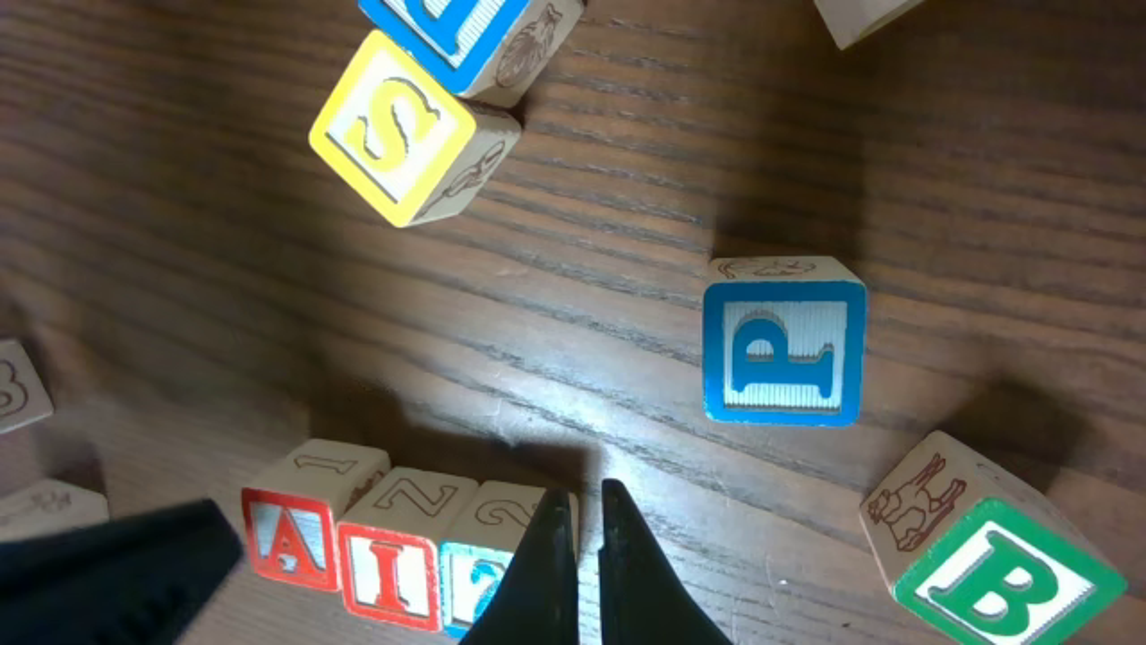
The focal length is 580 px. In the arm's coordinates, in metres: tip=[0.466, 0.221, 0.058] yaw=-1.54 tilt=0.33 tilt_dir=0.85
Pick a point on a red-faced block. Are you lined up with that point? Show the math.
Red-faced block: pixel (396, 525)
Where the gripper would land: (626, 403)
Gap right in the image ~ -0.057 m
Gap up in the image ~ -0.031 m
Image right, in the arm's axes = (cos(yaw), sin(yaw)) = (cos(-1.54), sin(-1.54)) = (0.031, -1.000)
Image up, in the arm's axes = (-sin(yaw), cos(yaw)) = (1.000, 0.031)
Move = gap right * image right + gap up * image up = -0.057 * (0.031, -1.000) + (-0.031) * (1.000, 0.031) = (-0.033, 0.056) m
Target = tip + move = (0.466, 0.221) + (-0.033, 0.056) = (0.433, 0.277) m
Distance to move = sqrt((-0.033)**2 + 0.056**2) = 0.065 m
Lined up (within 0.02 m)? 0.065 >= 0.02, so no
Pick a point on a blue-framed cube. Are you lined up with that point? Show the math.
Blue-framed cube: pixel (484, 43)
Where the gripper would land: (626, 403)
Gap right in the image ~ -0.024 m
Gap up in the image ~ 0.083 m
Image right, in the arm's axes = (cos(yaw), sin(yaw)) = (cos(-1.54), sin(-1.54)) = (0.031, -1.000)
Image up, in the arm's axes = (-sin(yaw), cos(yaw)) = (1.000, 0.031)
Move = gap right * image right + gap up * image up = -0.024 * (0.031, -1.000) + 0.083 * (1.000, 0.031) = (0.082, 0.027) m
Target = tip + move = (0.466, 0.221) + (0.082, 0.027) = (0.548, 0.248) m
Distance to move = sqrt(0.082**2 + 0.027**2) = 0.086 m
Lined up (within 0.02 m)? 0.086 >= 0.02, so no
